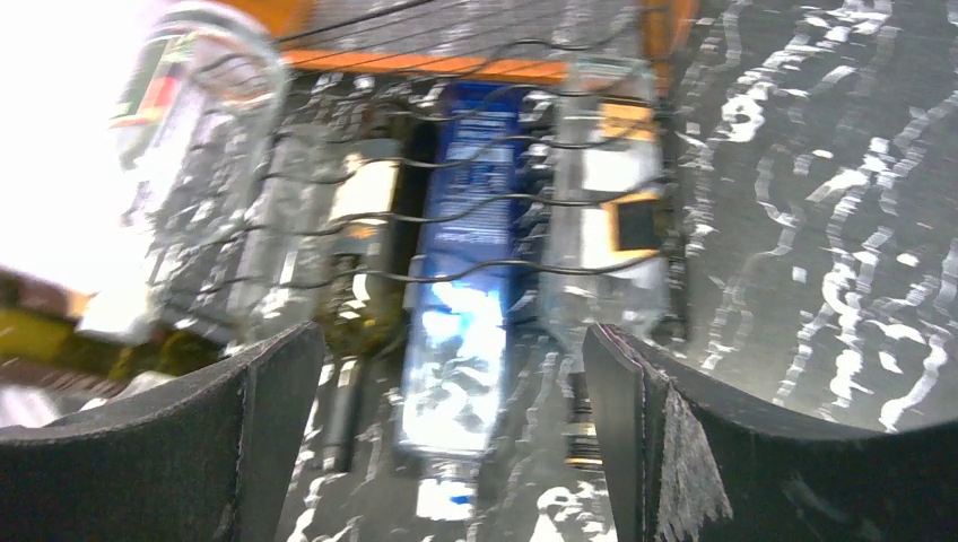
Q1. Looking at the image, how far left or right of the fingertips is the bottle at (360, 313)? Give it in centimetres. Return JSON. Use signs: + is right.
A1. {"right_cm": -7.4}

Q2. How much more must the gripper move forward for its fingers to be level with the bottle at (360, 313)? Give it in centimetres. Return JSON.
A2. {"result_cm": 12.1}

